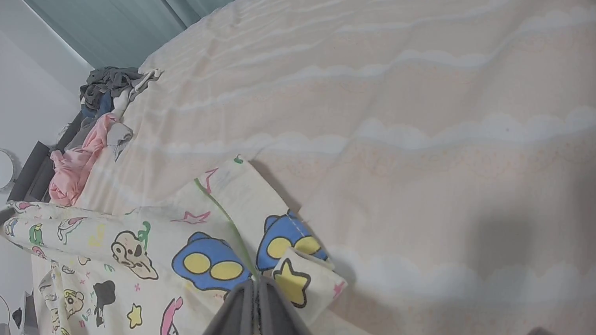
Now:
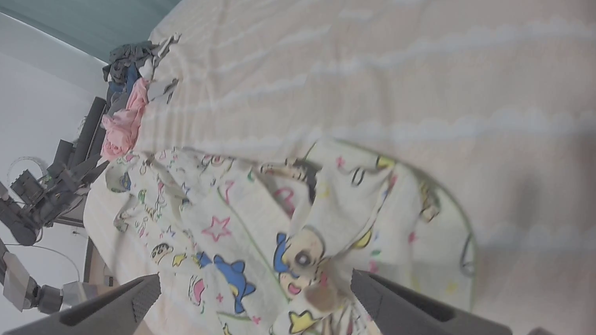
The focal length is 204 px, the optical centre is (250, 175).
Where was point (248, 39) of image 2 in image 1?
[212, 114]
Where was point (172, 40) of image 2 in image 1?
[152, 76]
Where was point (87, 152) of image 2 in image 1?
hidden
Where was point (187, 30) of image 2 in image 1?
[170, 69]
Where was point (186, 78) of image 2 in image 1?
[136, 140]
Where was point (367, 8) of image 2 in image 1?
[416, 125]
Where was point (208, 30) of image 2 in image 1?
[183, 79]
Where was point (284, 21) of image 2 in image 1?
[266, 100]
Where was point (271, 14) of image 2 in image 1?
[251, 82]
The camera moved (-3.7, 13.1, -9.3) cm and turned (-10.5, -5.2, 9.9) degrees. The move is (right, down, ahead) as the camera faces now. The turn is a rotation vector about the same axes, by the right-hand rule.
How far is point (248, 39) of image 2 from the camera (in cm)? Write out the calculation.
Match in image 1: (212, 114)
Lens distortion: too large to triangulate
Estimated depth ≈ 32.1 cm
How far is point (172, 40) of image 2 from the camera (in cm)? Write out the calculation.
Match in image 1: (152, 76)
Lens distortion: too large to triangulate
Estimated depth ≈ 65.6 cm
